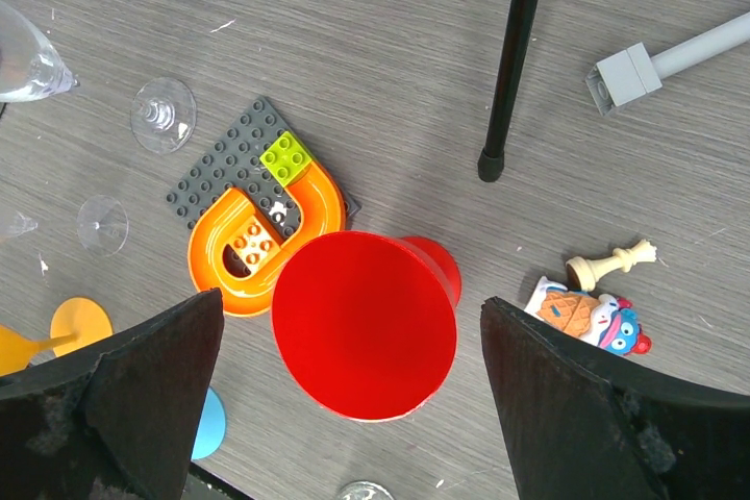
The remaining forward travel before the fingers are even with the orange U-shaped toy is 16.6 cm.
The lateral move that lines the hand up with the orange U-shaped toy is 9.8 cm left.
